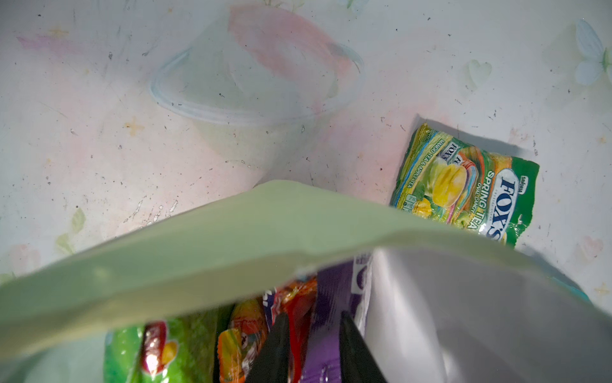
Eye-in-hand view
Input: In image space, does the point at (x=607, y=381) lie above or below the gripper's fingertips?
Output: The point at (x=607, y=381) appears below the gripper's fingertips in the shot.
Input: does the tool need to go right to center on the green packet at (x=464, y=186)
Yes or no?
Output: Yes.
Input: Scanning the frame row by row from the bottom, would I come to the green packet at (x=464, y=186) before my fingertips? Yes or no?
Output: No.
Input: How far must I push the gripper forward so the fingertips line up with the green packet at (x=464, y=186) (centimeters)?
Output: Estimated 18.3 cm.
